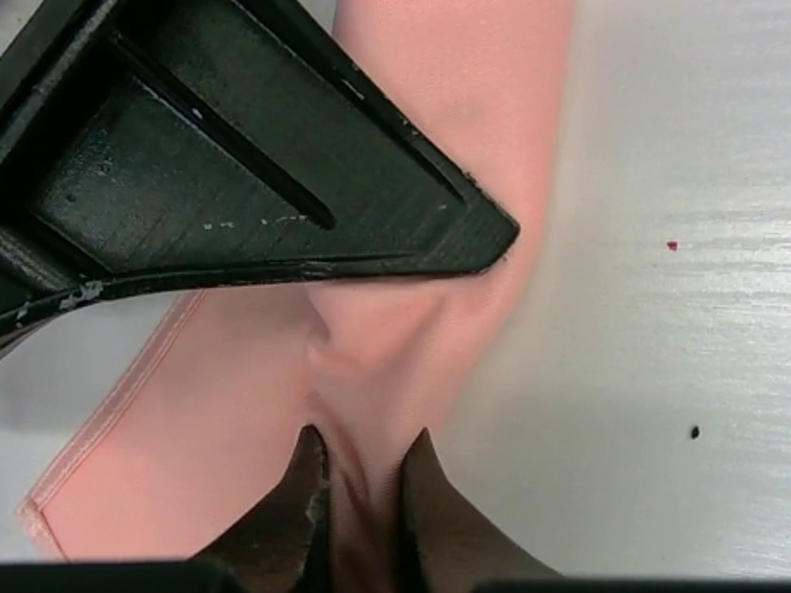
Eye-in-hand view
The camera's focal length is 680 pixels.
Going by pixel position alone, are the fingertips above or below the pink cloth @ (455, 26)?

below

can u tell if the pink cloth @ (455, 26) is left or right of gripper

right

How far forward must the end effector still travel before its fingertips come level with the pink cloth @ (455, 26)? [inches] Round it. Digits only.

3

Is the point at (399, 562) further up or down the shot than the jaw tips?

down

